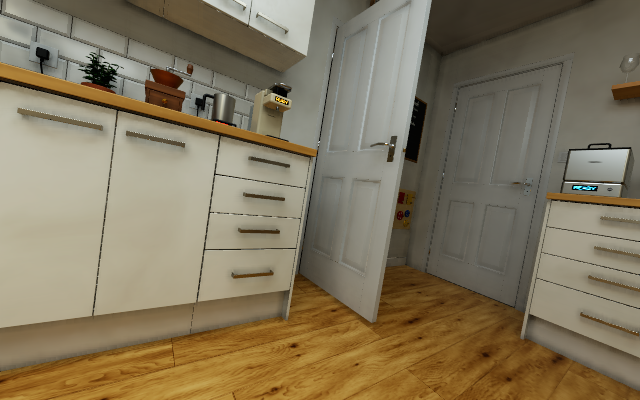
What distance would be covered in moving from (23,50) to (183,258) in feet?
3.67

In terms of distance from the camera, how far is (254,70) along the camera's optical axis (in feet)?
5.17

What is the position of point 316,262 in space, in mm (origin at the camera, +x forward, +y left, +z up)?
(1823, 26, -472)

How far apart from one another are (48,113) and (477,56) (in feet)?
10.31

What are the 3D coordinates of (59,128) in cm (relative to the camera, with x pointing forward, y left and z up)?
(72.3, 77.9, 21.4)

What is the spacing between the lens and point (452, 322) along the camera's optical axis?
1.56m

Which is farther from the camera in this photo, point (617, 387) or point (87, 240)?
point (617, 387)

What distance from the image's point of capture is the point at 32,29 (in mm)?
1026

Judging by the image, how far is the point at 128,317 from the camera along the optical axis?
918 millimetres

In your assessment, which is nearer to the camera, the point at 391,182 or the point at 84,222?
the point at 84,222

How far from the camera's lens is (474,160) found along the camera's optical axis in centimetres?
234.9

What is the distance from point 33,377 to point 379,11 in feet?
7.64

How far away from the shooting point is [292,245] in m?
1.24

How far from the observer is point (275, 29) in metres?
1.29

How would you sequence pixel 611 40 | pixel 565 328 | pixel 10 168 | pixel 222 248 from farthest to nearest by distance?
pixel 611 40 > pixel 565 328 > pixel 222 248 > pixel 10 168

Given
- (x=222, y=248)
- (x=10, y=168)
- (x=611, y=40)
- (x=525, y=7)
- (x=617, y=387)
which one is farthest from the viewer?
(x=525, y=7)

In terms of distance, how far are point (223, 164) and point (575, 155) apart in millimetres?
1968

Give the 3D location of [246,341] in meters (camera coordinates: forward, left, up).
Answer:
(1.064, 0.324, -0.623)

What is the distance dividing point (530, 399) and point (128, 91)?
2300 millimetres

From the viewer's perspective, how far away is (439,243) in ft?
8.32

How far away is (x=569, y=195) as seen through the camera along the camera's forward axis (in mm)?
1366

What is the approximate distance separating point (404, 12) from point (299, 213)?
1.33m

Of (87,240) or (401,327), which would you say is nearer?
(87,240)
